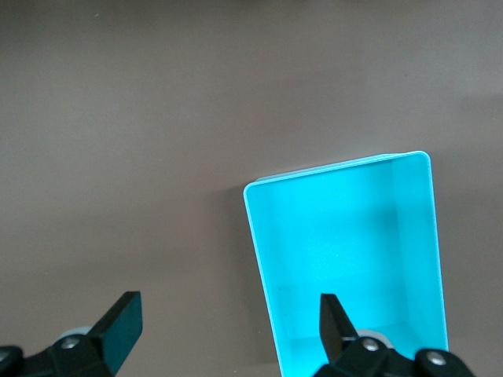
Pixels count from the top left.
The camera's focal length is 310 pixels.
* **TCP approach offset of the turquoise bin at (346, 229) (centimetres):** 34
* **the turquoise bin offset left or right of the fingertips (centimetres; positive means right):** 17
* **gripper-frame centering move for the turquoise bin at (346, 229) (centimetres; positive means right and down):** (17, 5)
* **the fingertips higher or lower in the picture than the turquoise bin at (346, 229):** lower
